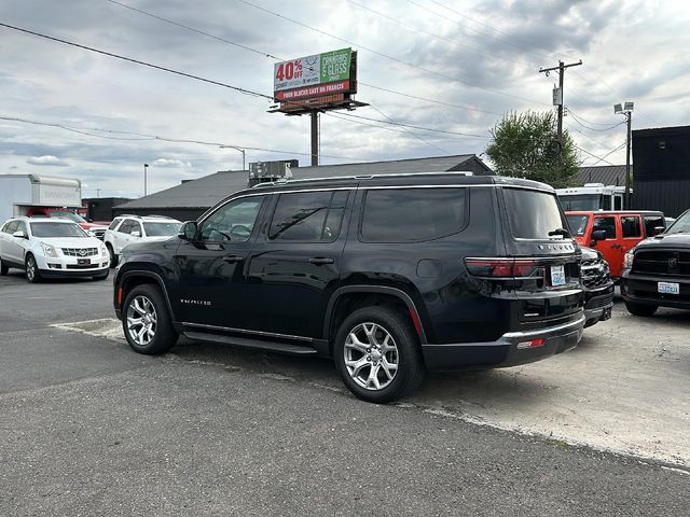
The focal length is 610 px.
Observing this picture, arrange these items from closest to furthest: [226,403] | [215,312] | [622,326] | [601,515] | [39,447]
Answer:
[601,515], [39,447], [226,403], [215,312], [622,326]

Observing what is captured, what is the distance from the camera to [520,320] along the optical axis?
4566mm

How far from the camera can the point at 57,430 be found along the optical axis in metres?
4.34

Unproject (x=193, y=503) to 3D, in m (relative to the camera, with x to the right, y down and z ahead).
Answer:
(-0.82, 1.33, 3.27)

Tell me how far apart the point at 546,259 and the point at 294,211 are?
232 centimetres

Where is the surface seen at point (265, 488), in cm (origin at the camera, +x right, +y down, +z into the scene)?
(-45, 131, 346)

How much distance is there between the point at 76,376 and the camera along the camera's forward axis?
583cm

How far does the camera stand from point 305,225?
5.61 meters

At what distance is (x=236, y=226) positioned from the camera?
609cm

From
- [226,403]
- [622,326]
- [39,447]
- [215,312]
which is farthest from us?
[622,326]

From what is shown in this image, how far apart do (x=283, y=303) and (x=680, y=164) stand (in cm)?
2240

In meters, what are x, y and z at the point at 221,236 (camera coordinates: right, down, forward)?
(-1.26, -0.23, 6.18)

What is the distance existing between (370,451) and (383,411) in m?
0.83

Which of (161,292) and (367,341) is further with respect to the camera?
(161,292)

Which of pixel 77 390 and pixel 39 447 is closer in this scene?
pixel 39 447

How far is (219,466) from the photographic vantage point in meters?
3.74

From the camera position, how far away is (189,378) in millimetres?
5773

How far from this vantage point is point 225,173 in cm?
4609

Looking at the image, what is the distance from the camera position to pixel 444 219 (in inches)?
192

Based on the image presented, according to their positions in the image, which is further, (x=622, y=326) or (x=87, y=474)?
(x=622, y=326)

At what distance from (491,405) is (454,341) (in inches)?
31.3

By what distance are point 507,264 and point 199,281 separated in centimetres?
315

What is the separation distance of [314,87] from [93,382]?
41.1 metres
